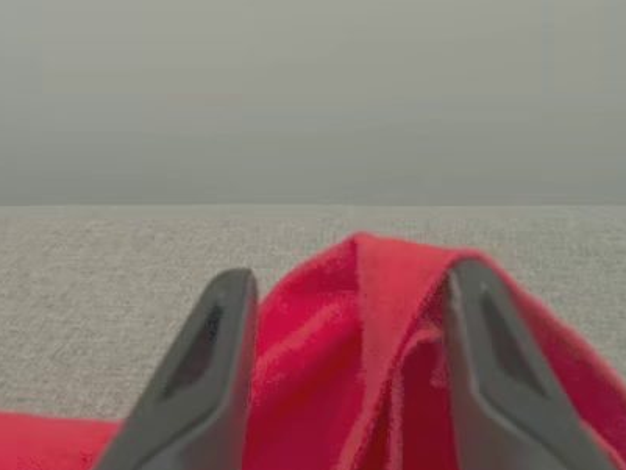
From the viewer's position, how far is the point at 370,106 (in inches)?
24.01

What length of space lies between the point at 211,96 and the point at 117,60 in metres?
0.080

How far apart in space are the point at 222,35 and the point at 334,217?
289 millimetres

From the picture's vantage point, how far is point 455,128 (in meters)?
0.606

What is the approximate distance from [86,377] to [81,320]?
33 millimetres

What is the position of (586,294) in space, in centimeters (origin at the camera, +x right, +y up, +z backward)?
(10.0, -2.2, -27.9)

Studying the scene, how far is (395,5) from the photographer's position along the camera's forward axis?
0.551 metres

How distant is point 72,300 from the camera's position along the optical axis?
312mm

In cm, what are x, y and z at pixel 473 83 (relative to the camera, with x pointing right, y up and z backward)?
(12.1, 11.4, -57.7)

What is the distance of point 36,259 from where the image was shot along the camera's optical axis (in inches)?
13.55

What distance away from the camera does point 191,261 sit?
12.90 inches

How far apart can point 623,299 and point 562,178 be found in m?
0.359

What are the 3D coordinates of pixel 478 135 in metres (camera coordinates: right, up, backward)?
(0.131, 0.079, -0.606)

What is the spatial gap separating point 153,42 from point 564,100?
12.67 inches

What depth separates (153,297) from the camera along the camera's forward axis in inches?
12.11

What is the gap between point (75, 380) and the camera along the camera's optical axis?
273 mm

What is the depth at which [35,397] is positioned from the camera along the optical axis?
269 millimetres
